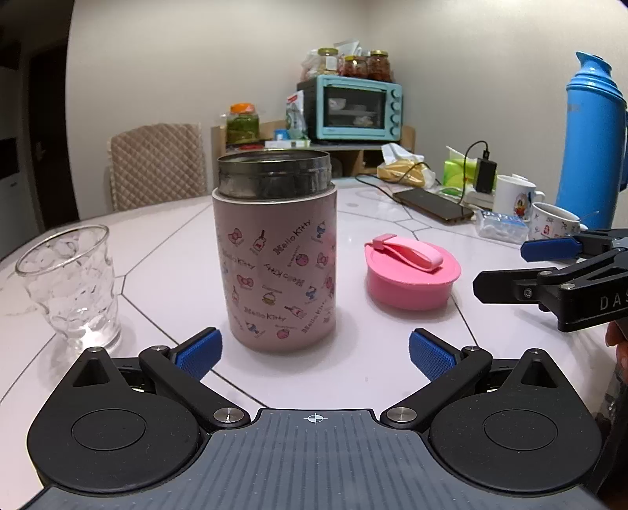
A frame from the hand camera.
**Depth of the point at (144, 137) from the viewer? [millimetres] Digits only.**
975

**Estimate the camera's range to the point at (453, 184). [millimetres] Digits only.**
592

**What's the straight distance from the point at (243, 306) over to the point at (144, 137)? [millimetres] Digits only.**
1139

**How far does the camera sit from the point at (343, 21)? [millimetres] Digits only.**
1172

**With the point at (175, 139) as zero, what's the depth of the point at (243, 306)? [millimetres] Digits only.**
-854

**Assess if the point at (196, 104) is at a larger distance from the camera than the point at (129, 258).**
Yes.

